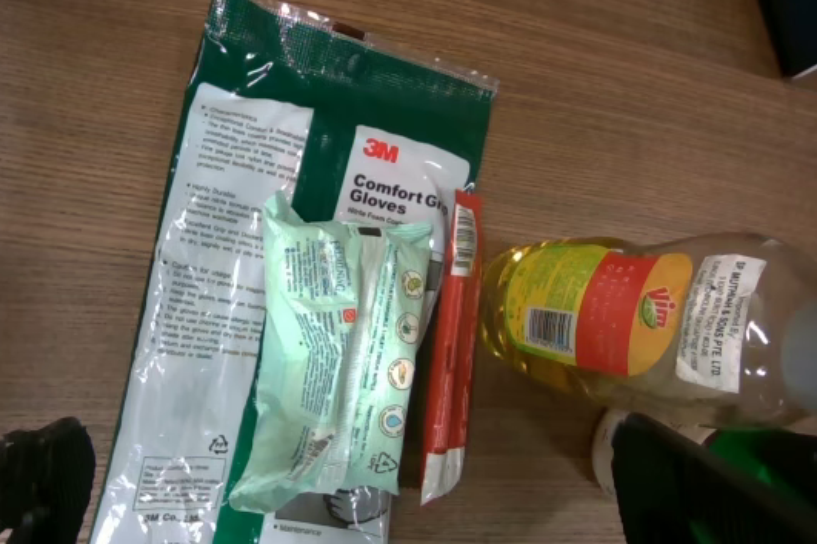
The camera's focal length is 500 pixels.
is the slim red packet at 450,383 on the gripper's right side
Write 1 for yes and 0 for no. 1
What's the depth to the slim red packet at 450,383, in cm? 23.2
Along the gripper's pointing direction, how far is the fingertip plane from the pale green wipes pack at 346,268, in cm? 10.4
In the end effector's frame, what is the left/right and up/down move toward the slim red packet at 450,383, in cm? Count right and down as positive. 4.5, 7.7
